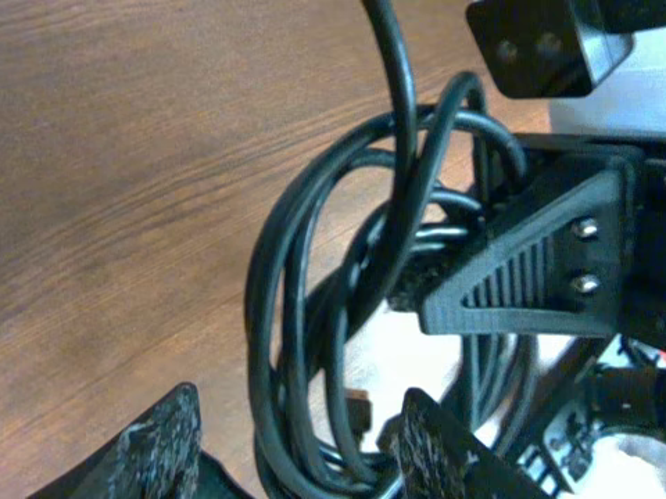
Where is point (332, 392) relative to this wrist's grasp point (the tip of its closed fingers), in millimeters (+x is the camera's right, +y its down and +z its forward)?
(6, 8, 37)

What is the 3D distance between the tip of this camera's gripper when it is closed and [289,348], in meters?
0.03

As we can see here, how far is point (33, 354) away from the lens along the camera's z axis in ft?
0.89

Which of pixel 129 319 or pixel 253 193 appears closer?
pixel 129 319

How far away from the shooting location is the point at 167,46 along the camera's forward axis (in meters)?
0.36

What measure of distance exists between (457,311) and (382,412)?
252mm

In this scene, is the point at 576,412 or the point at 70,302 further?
the point at 576,412

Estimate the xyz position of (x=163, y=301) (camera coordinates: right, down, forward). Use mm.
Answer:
(-121, 37, 314)

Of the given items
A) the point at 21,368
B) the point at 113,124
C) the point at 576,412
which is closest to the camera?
the point at 21,368

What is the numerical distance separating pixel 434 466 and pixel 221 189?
30.8 cm

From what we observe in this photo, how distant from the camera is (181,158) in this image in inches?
13.48

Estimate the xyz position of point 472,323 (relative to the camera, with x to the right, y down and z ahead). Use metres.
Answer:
(0.048, 0.025, 0.157)

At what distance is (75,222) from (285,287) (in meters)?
0.24

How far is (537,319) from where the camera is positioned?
163 millimetres

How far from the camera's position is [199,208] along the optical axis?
13.40 inches

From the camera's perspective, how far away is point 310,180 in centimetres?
12.4

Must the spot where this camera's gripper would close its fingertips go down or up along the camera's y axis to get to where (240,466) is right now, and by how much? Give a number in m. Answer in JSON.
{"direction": "down", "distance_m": 0.120}

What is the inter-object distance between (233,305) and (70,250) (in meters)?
0.12

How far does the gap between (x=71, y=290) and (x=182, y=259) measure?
0.248 feet

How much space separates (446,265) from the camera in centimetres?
15.4

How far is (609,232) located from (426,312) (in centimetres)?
6.9

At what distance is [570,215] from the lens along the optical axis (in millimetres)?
152

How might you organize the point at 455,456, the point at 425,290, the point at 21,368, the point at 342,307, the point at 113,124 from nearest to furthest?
1. the point at 455,456
2. the point at 342,307
3. the point at 425,290
4. the point at 21,368
5. the point at 113,124

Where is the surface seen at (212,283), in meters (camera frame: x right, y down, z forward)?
(-0.090, 0.025, 0.333)

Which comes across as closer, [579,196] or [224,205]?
[579,196]

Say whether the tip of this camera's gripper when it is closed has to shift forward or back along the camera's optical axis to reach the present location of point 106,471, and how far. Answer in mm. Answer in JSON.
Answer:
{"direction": "back", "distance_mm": 38}

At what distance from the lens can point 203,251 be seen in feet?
1.10
